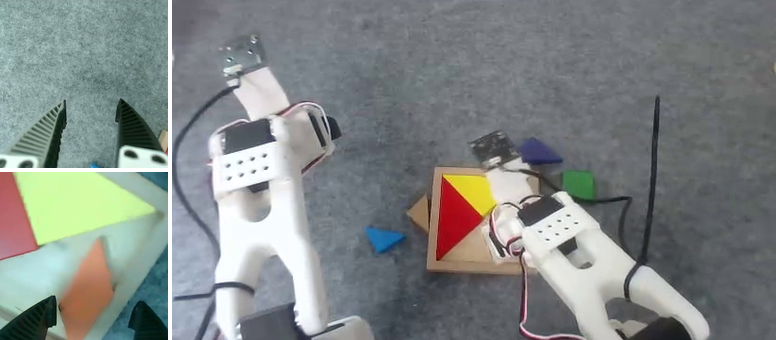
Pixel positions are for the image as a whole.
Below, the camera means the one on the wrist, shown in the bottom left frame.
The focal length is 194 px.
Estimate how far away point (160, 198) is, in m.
0.11
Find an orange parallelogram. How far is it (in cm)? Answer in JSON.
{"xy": [89, 296], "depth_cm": 13.3}
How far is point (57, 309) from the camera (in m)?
0.14
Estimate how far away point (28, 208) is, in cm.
12.3
